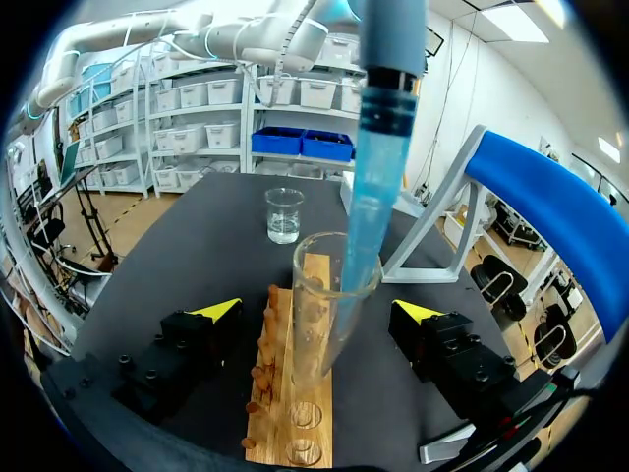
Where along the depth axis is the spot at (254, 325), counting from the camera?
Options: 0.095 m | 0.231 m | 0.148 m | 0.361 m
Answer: 0.231 m
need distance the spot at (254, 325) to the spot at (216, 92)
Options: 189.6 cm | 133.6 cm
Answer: 189.6 cm
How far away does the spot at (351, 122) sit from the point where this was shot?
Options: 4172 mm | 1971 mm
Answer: 1971 mm
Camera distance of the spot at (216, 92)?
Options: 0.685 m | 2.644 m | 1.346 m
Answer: 1.346 m
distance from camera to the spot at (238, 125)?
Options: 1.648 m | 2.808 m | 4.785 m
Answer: 1.648 m
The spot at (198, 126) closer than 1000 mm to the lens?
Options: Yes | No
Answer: No
